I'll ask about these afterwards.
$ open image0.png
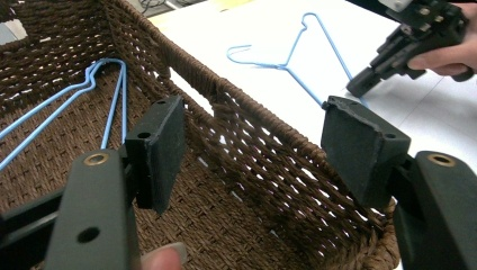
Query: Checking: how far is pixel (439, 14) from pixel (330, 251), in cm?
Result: 28.0 centimeters
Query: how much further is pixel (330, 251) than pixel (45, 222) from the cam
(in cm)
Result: 11.3 centimeters
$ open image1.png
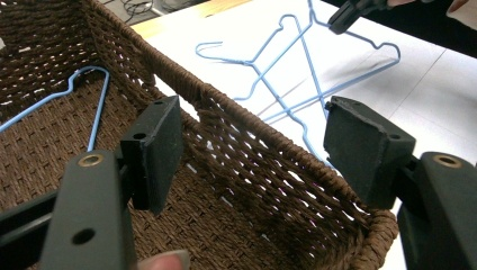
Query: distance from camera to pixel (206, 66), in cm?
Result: 39.5 centimeters
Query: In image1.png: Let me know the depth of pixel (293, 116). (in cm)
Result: 33.0 centimeters
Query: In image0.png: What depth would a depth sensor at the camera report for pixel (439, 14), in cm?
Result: 26.6 centimeters
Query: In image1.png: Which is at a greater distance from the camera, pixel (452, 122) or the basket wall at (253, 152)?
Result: pixel (452, 122)
